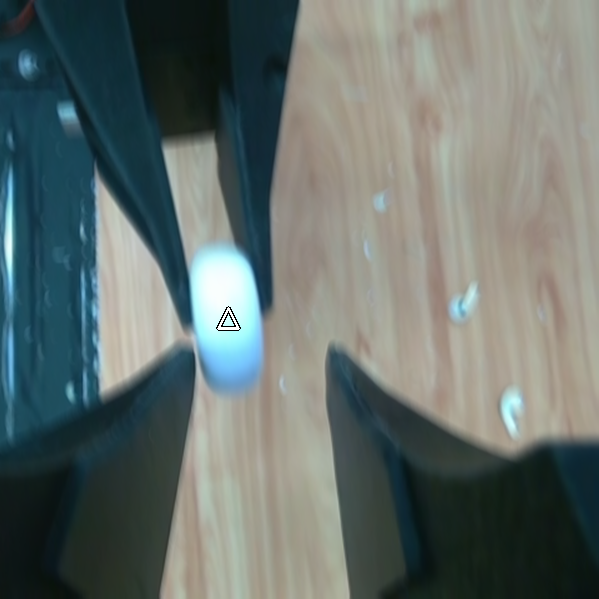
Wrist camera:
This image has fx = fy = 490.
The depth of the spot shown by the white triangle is 6 inches.
